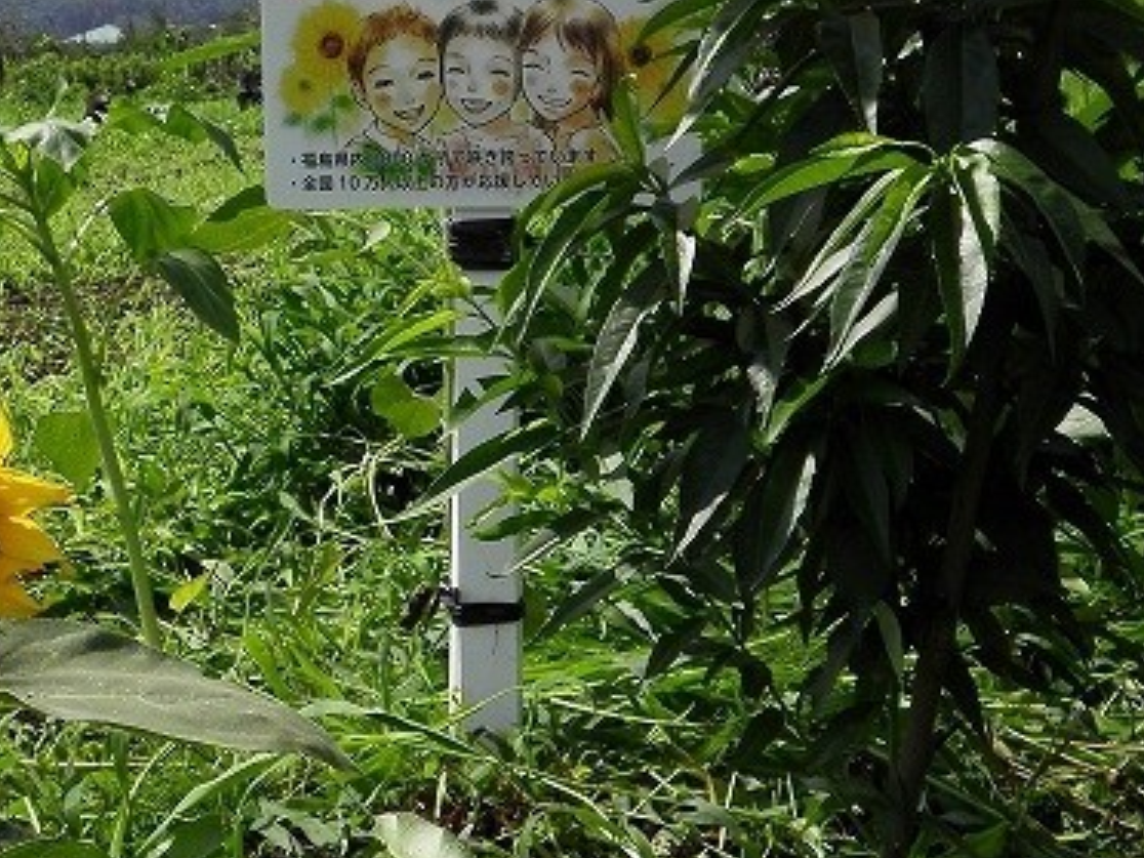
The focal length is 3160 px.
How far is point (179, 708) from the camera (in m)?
1.403
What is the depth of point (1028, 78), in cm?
167.7
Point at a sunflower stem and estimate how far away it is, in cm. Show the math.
Pixel: (106, 441)
Opposite edges: (47, 229), (158, 647)
Apparent size = sqrt((158 - 47)^2 + (647 - 229)^2) = 432 px
Physical size ≈ 28.7 cm
Distance = focal length * physical size / apparent size = 3160 * 28.7 / 432 = 209.9 cm
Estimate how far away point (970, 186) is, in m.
1.550
